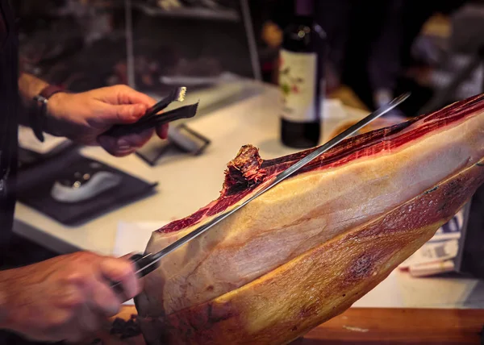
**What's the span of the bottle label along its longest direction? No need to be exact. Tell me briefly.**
Roughly 121 mm at its longest.

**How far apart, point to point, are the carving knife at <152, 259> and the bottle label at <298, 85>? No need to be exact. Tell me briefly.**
About 661 mm, straight-line.

